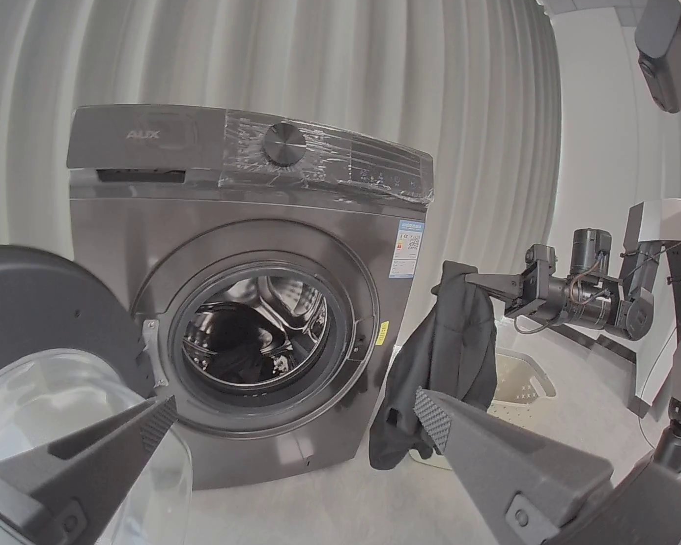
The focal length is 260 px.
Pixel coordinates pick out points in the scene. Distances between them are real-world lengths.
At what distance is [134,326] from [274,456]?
48.0cm

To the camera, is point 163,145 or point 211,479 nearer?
point 163,145

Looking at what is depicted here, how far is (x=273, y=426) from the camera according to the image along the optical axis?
49.6cm

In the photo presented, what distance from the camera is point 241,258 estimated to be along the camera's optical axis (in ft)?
1.172

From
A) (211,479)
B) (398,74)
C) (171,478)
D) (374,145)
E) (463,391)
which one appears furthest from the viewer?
(398,74)

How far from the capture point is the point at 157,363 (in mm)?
336

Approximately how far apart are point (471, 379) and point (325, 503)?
0.555 meters

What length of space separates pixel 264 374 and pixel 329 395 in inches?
8.07

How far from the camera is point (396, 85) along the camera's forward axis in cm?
81.0

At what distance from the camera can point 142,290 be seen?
0.294 m

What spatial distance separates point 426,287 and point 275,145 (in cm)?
111.6

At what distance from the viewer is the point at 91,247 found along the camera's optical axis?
238 millimetres

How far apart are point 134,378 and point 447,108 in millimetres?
1394

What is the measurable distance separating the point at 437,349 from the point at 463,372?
0.176 ft

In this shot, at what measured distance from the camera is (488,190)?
4.250 ft

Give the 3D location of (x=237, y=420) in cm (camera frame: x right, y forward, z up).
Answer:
(-20.0, 45.0, -30.9)

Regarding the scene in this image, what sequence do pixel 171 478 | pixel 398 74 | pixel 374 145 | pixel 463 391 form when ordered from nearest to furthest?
1. pixel 171 478
2. pixel 463 391
3. pixel 374 145
4. pixel 398 74

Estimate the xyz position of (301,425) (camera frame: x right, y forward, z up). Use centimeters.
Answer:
(-7.7, 52.3, -34.9)

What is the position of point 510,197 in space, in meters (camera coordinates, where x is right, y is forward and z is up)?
(1.061, 1.432, 0.448)

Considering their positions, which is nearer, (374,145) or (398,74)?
(374,145)

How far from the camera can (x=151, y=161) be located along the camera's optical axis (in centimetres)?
24.0

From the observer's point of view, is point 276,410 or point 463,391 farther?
point 276,410

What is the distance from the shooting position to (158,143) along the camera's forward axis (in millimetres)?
241
